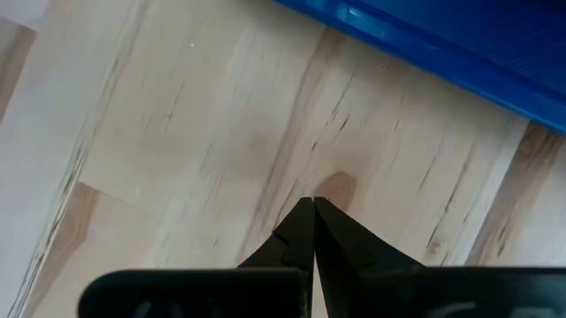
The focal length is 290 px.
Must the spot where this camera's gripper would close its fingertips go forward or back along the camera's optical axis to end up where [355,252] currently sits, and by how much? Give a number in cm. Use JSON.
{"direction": "back", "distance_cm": 4.5}

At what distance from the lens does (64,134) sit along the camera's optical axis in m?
0.13

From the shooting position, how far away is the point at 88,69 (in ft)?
0.42

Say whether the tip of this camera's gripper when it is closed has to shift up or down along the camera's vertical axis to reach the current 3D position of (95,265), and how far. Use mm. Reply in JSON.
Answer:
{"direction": "down", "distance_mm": 31}

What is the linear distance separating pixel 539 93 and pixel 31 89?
22.1 cm

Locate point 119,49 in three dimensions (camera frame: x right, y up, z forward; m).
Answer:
(-0.075, 0.049, 0.126)

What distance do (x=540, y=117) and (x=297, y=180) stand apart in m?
0.10

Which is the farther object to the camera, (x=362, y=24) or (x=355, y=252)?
(x=362, y=24)

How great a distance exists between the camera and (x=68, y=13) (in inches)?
4.98

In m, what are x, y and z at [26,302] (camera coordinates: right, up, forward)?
(-0.124, -0.068, 0.134)

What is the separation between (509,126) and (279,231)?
0.367ft

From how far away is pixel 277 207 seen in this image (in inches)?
4.97

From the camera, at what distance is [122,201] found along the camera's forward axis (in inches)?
5.09

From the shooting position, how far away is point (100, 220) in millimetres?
130

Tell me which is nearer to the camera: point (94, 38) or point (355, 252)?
point (355, 252)

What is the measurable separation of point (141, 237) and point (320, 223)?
91mm

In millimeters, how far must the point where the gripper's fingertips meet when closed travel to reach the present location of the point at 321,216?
24

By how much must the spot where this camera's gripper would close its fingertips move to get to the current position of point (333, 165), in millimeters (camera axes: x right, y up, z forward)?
(9, 16, 15)

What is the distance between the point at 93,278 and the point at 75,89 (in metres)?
0.09

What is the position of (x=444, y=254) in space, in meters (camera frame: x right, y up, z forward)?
(0.068, -0.042, 0.124)

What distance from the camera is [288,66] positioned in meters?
0.12

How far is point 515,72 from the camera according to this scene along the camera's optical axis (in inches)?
4.66

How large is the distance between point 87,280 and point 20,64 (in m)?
0.10

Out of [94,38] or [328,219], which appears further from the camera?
[94,38]

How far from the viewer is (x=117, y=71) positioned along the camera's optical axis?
0.13 meters
